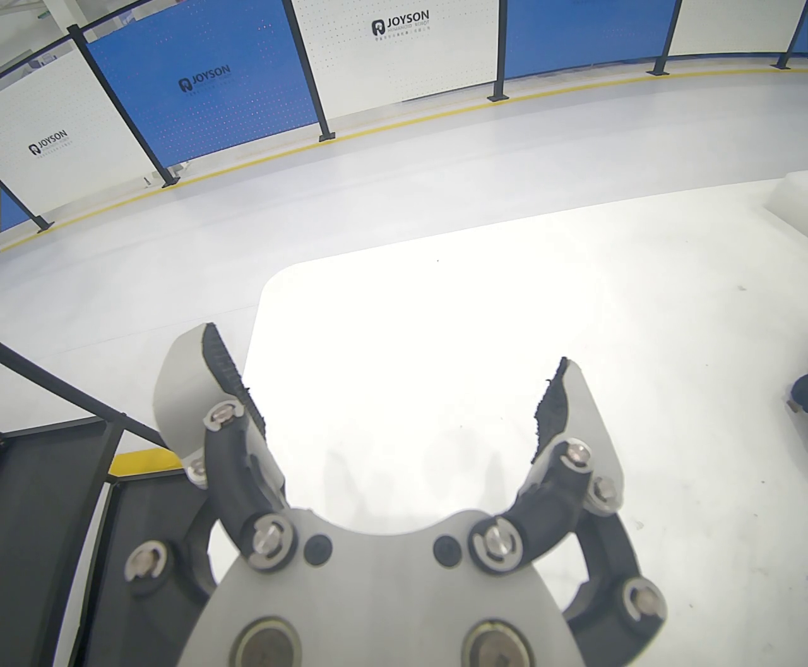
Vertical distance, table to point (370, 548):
17.2 cm.
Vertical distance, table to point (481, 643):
17.2 cm.
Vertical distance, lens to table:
24.2 cm.
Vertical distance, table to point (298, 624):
17.8 cm.
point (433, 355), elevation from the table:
0.0 cm.
